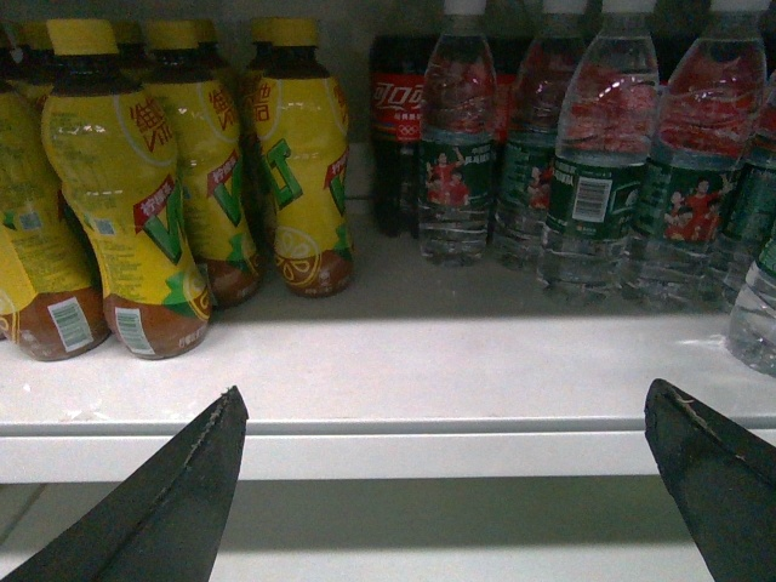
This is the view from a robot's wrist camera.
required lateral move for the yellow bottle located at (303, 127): left
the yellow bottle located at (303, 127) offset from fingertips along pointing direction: 27.0 centimetres
